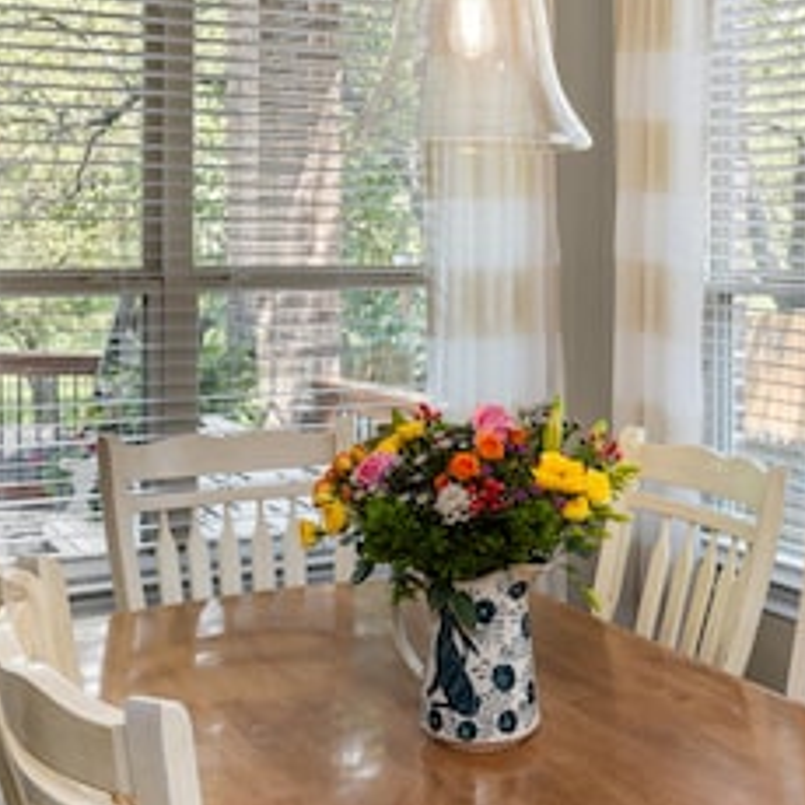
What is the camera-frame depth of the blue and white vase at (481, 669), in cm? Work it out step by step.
Edge pixels: (486, 575), (486, 750)
True size parallel to the image plane ≈ 21.6 cm
Apparent size = 750 - 575 = 175 px
Focal length ≈ 1380 px
Distance from the camera = focal length · true size / apparent size = 1380 · 21.6 / 175 = 170.3 cm
